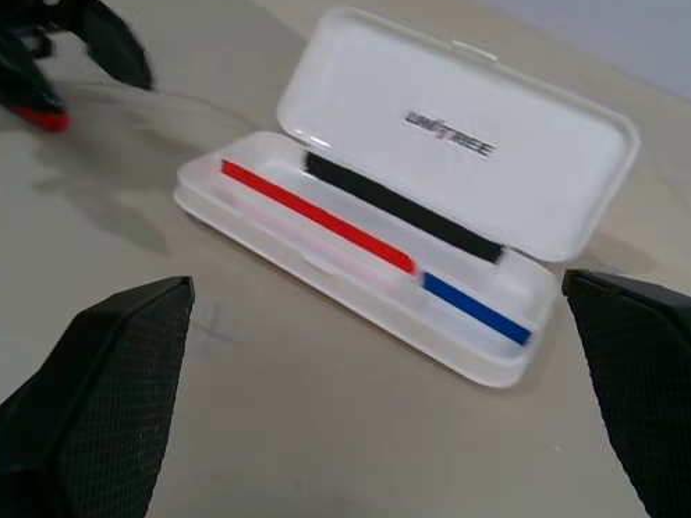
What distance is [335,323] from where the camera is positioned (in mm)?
274

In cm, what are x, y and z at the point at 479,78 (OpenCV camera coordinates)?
(7.7, -10.3, 31.4)

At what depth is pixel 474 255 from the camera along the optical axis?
12.28 inches

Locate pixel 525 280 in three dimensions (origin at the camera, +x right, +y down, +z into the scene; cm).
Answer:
(10.0, 1.2, 30.6)

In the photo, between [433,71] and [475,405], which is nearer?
[475,405]

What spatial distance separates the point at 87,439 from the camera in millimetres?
61

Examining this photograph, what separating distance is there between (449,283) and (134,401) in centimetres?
23.5

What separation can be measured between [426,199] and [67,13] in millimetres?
214

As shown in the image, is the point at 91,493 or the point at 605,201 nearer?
the point at 91,493

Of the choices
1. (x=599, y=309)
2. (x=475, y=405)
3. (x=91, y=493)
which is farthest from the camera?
(x=475, y=405)

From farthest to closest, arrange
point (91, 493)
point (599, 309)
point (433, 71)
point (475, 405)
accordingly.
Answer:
point (433, 71)
point (475, 405)
point (599, 309)
point (91, 493)

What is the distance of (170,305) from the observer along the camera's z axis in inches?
3.59

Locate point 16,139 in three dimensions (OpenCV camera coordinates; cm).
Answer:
(-20.7, -7.5, 34.1)

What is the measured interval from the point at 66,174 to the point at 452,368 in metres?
0.249

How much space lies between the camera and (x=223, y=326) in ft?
0.855

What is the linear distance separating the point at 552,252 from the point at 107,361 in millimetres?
261

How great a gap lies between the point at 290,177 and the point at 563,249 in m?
0.166

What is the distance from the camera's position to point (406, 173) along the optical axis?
0.316 metres

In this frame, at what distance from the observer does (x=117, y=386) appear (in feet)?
0.225

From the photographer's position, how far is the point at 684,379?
6.9 cm

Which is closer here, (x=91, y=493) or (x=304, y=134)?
(x=91, y=493)

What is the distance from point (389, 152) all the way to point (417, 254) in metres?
0.061

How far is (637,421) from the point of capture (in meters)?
0.079
